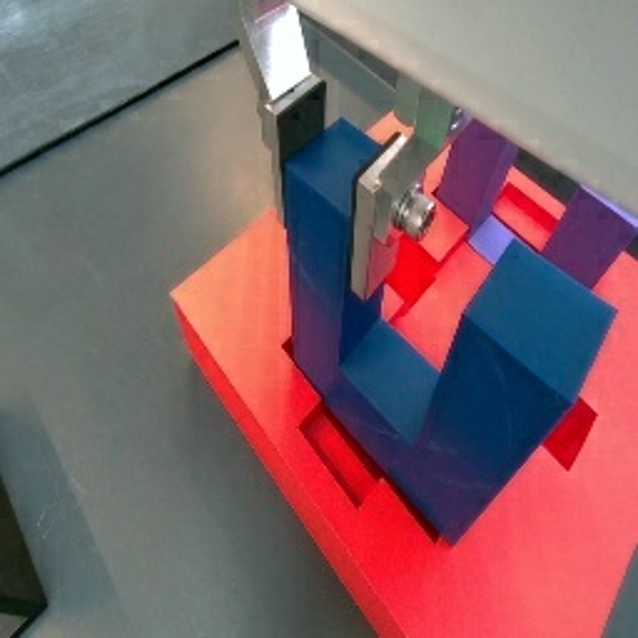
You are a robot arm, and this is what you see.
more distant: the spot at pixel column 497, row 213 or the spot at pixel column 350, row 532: spot at pixel column 497, row 213
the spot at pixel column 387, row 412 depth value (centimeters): 16.6
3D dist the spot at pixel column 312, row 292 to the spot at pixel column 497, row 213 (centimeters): 18.0
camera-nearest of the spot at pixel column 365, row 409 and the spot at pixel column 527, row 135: spot at pixel column 527, row 135
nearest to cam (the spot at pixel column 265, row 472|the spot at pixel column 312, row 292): spot at pixel column 312, row 292
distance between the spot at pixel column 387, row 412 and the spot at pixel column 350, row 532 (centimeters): 4.4
